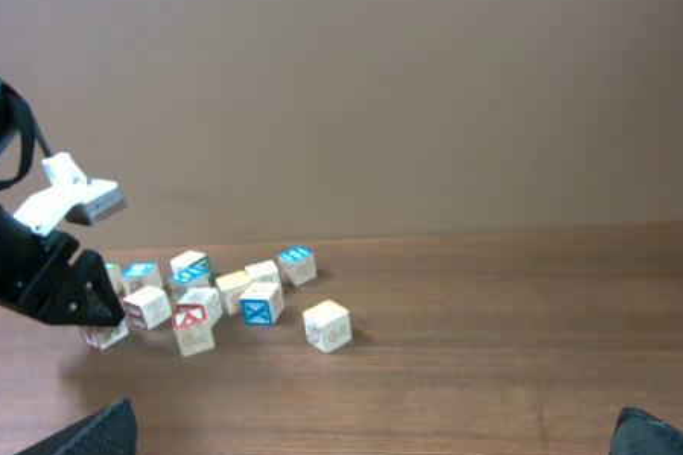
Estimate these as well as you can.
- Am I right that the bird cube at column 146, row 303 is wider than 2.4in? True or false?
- false
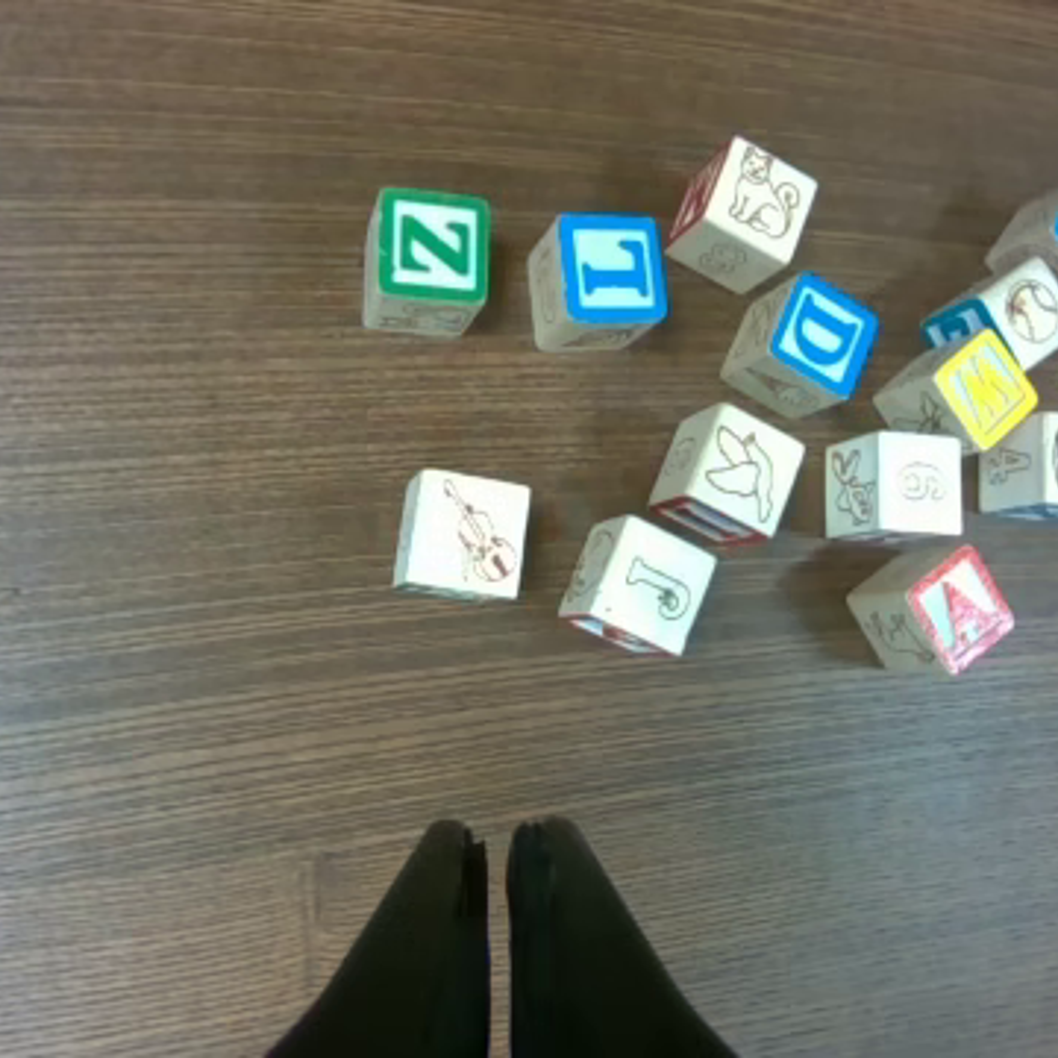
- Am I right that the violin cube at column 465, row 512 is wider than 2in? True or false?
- false
